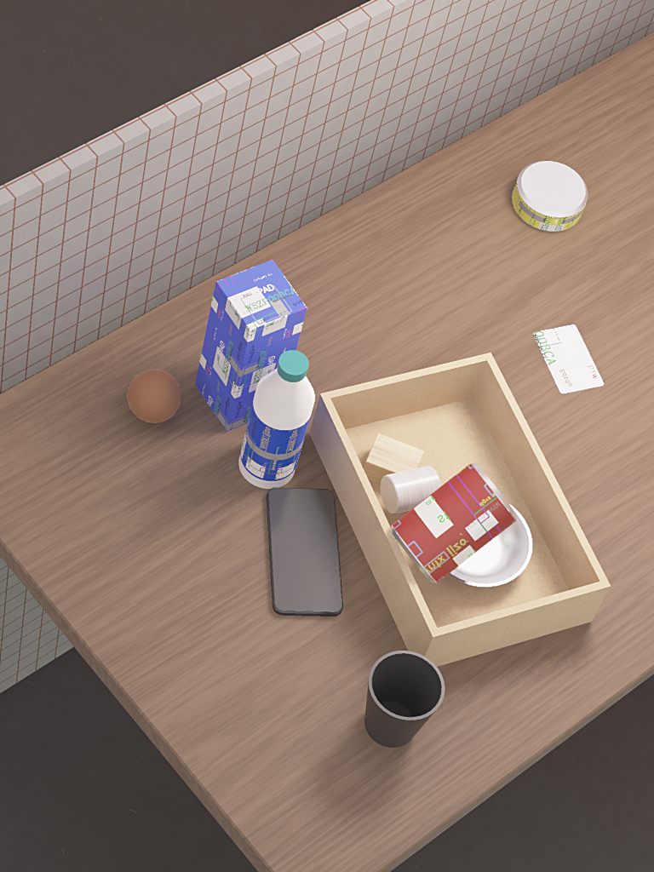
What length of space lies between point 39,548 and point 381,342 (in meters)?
0.466

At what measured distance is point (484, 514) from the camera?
85.62 inches

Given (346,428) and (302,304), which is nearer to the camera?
(302,304)

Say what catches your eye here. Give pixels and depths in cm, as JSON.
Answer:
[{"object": "card", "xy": [568, 358], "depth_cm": 247.1}, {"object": "bottle", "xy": [278, 423], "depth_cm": 221.0}]

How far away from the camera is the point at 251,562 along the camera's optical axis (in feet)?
7.406

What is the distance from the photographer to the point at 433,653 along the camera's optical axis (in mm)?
2193

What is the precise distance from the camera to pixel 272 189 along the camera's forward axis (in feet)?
8.338

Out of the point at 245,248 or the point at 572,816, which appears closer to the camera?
the point at 245,248

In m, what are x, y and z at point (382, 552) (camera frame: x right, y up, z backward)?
(0.057, -0.118, -2.233)

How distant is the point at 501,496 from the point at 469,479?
1.41 inches

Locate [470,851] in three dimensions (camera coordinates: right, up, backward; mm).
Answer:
(203, -587, -3109)

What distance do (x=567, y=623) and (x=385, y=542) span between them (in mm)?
212

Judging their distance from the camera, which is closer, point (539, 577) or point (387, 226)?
point (539, 577)

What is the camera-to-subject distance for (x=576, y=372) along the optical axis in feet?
8.077

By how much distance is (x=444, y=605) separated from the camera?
2263mm

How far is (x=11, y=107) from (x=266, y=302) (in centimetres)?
164.2

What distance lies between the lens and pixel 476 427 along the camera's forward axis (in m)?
2.394

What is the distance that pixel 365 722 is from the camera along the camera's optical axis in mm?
2165
